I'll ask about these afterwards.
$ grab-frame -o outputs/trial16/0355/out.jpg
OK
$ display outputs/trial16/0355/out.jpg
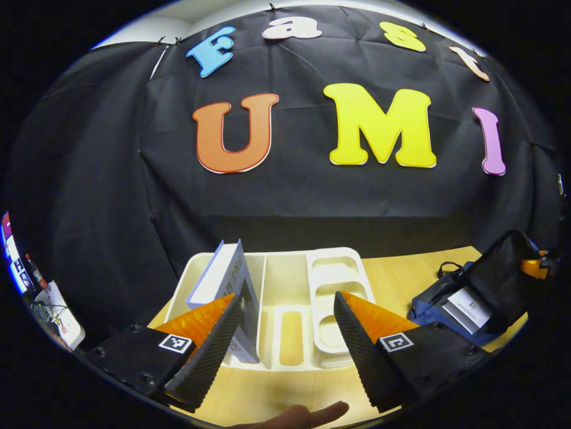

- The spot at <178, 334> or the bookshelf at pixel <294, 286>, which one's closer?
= spot at <178, 334>
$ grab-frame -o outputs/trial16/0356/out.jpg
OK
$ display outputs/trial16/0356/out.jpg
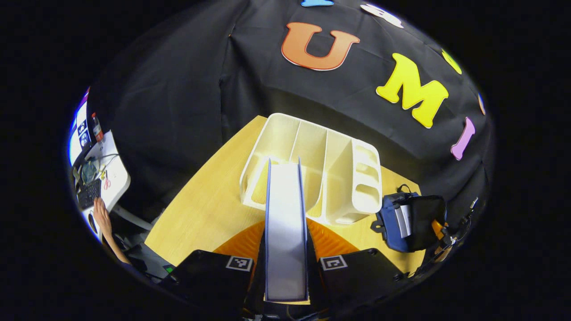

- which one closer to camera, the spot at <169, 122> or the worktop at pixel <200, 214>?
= worktop at pixel <200, 214>
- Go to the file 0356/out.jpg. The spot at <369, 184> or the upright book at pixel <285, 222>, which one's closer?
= upright book at pixel <285, 222>
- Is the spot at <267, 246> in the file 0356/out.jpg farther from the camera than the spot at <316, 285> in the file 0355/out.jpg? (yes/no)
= no
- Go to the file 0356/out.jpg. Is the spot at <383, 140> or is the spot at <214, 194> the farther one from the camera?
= spot at <383, 140>
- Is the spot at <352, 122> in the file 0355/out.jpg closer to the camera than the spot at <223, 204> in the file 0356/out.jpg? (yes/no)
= no
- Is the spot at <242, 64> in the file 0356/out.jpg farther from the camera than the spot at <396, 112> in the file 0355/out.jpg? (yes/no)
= yes
